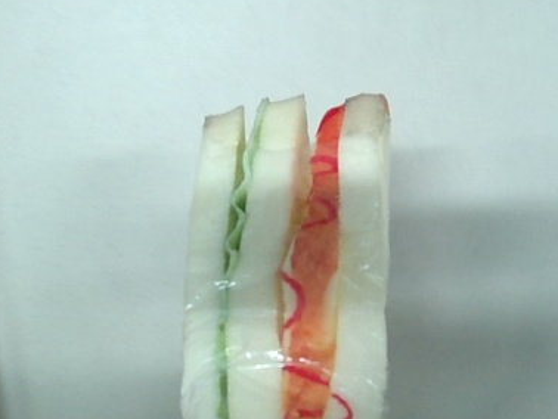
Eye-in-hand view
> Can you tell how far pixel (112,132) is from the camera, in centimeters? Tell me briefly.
Looking through the camera, pixel (112,132) is about 25.0 centimeters away.
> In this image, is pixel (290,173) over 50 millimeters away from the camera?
yes
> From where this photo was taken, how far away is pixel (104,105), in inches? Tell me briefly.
The z-distance from the camera to pixel (104,105) is 9.8 inches.
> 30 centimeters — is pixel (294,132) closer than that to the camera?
yes
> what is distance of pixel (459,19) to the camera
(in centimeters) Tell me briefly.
Pixel (459,19) sits 23.5 centimeters from the camera.
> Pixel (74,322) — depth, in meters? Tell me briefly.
Measured from the camera, pixel (74,322) is 0.264 meters away.
